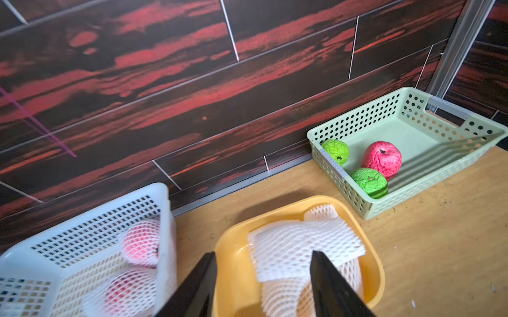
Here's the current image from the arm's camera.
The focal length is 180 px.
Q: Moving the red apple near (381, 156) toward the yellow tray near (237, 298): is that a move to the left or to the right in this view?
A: left
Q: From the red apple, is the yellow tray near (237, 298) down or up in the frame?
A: down
